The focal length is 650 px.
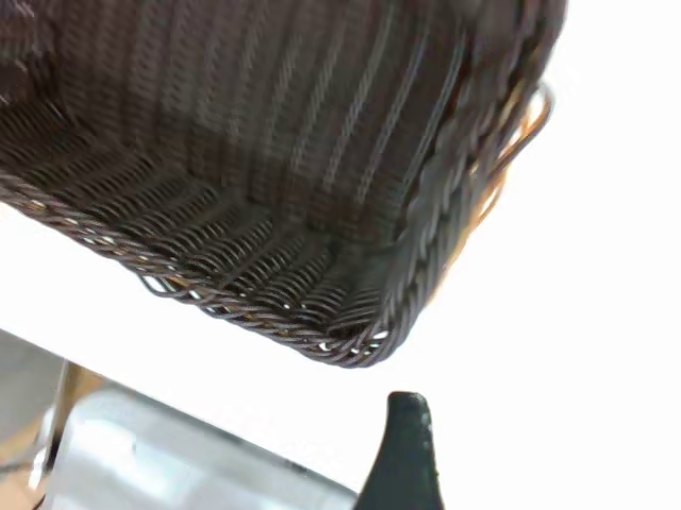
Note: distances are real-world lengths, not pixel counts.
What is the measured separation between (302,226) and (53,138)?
0.166 m

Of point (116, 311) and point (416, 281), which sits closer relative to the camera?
point (416, 281)

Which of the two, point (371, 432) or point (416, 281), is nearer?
point (416, 281)

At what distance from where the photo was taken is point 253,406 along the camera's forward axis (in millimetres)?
497

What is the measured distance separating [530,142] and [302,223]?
15.2 cm

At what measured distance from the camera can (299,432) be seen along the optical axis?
49.3 centimetres

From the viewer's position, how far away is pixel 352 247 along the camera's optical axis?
408 millimetres

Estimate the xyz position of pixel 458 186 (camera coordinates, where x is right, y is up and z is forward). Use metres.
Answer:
(0.051, 0.031, 0.270)

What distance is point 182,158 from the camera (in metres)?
0.425

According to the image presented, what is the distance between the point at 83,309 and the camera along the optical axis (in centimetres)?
51.0

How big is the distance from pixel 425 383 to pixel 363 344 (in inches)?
6.69

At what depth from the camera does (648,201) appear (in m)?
0.401

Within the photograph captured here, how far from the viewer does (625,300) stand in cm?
41.9

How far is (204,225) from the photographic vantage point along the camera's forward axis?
383 millimetres

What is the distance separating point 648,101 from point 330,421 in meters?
0.303

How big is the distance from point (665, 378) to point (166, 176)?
0.349 metres

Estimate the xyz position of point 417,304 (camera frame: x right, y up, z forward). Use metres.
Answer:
(0.037, -0.020, 0.288)

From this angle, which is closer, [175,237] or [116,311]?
[175,237]

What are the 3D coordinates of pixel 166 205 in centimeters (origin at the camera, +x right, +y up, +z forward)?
(-10.1, 3.3, 38.9)

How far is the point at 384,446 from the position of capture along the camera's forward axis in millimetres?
102

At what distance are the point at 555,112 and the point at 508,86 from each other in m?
0.151
